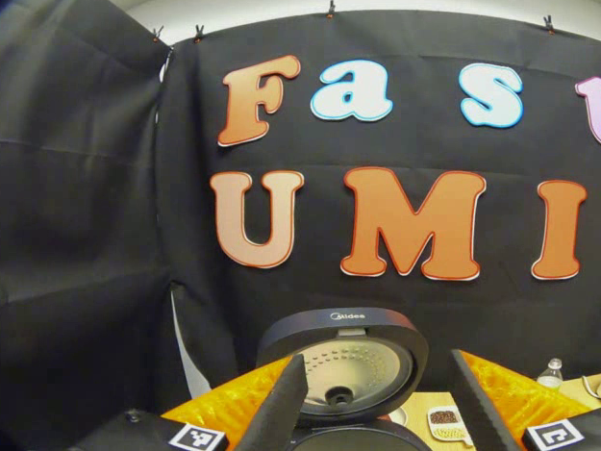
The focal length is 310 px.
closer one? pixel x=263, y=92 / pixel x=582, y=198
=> Pixel x=582, y=198
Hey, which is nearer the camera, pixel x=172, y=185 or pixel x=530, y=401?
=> Pixel x=530, y=401
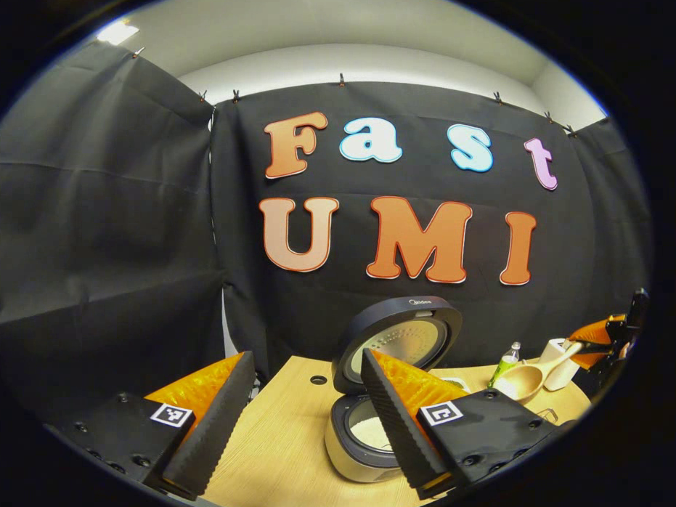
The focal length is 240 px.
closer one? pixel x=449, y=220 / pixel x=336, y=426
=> Pixel x=336, y=426
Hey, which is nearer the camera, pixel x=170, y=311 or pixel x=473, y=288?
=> Pixel x=170, y=311
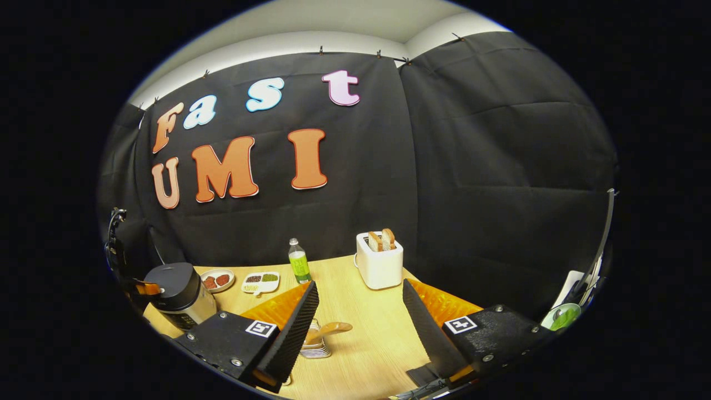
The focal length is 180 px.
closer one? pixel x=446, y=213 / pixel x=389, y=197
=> Pixel x=446, y=213
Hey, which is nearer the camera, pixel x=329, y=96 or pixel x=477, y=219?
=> Pixel x=477, y=219
